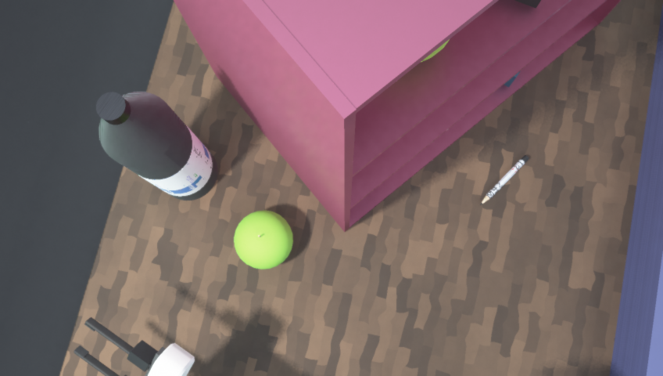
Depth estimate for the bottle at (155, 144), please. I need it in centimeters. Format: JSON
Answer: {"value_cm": 66.4}
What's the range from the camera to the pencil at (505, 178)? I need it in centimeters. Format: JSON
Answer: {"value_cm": 89.1}
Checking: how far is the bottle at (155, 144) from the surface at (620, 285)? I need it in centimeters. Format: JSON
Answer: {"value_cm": 67.2}
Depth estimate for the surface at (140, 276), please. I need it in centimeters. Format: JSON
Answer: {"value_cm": 88.4}
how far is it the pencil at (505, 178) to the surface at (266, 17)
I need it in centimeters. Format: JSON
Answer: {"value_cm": 61.9}
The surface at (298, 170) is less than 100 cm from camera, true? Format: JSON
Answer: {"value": true}
